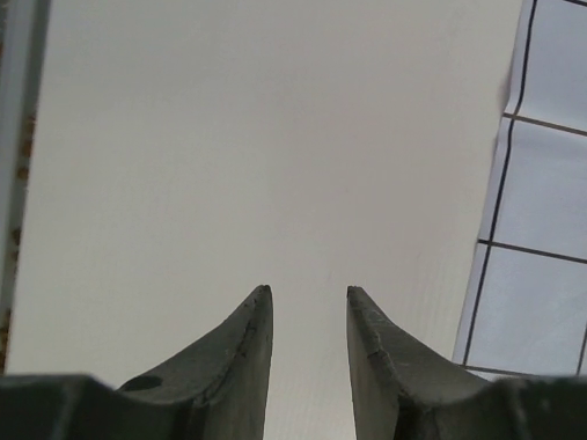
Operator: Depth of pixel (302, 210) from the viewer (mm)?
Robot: 277 mm
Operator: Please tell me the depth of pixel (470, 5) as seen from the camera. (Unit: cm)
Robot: 28.1 cm
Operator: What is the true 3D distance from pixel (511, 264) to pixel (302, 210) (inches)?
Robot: 5.5 in
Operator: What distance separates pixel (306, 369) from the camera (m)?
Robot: 0.279 m
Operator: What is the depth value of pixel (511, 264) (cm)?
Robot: 28.6 cm
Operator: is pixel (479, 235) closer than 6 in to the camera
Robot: no
